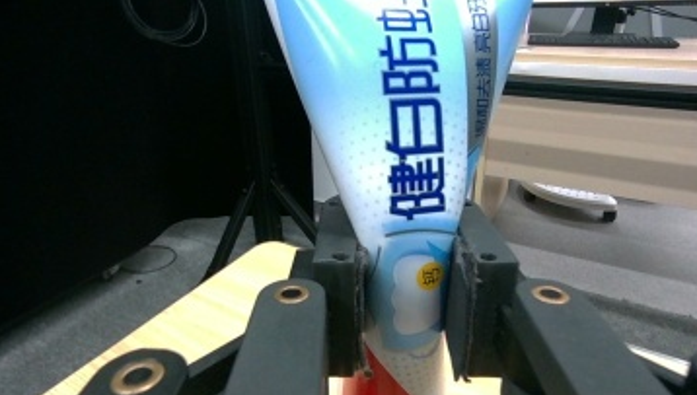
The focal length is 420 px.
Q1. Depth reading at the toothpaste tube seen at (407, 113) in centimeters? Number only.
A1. 7.4

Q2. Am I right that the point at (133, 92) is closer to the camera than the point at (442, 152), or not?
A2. No

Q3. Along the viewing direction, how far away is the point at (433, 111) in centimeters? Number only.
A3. 7.4

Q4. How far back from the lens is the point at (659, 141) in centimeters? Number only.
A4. 115.7

